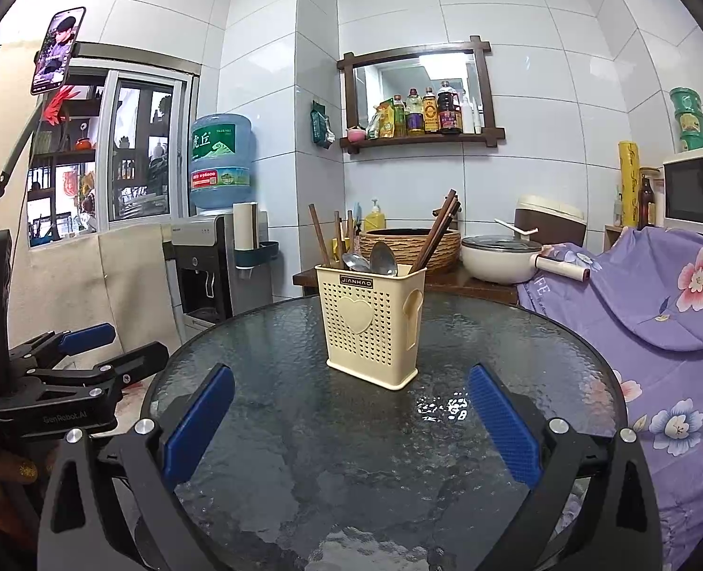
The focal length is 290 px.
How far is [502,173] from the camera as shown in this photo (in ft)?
3.517

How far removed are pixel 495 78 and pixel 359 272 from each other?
50.01 inches

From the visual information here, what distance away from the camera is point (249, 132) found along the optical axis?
103.4 cm

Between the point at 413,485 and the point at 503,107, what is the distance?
4.531 ft

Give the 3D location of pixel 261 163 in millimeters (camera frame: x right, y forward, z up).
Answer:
(-378, 1106, 513)

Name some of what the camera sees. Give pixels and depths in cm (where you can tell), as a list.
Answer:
- phone (57, 49)
- white pot (500, 259): 77.2 cm

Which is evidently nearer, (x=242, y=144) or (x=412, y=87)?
(x=242, y=144)

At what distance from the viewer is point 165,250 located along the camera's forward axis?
1047 millimetres

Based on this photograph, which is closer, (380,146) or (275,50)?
(275,50)

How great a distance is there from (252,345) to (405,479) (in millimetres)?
381

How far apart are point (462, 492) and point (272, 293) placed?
3.755 ft

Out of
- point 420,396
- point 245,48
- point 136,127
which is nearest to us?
point 420,396

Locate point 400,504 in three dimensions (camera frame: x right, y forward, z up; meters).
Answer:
(0.042, 0.194, -0.188)

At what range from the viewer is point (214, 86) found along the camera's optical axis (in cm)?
110.5

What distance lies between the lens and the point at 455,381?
37.5 centimetres

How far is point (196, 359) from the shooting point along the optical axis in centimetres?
45.4

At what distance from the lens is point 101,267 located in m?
0.779

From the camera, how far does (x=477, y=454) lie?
238mm
